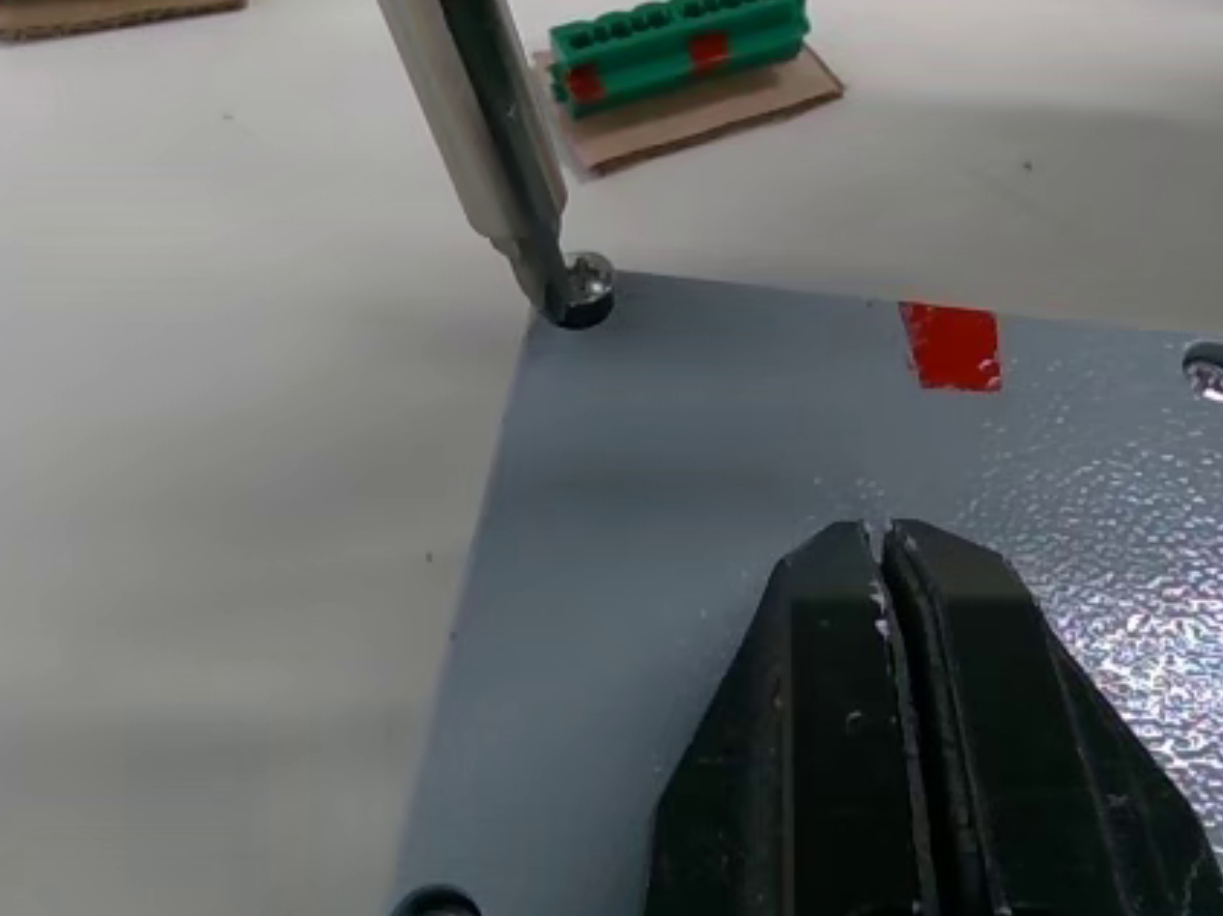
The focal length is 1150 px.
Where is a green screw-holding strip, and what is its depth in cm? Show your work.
Location: (731, 27)
Edge pixels: (551, 78), (804, 3)
Span in pixels = √((804 − 551)² + (78 − 3)²) = 264 px
Physical span ≈ 4.6 cm
Depth = focal length × physical span / span in pixels = 1150 × 4.6 / 264 = 20.0 cm
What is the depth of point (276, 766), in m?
0.148
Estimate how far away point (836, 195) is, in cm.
20.3
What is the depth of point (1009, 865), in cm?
6.0
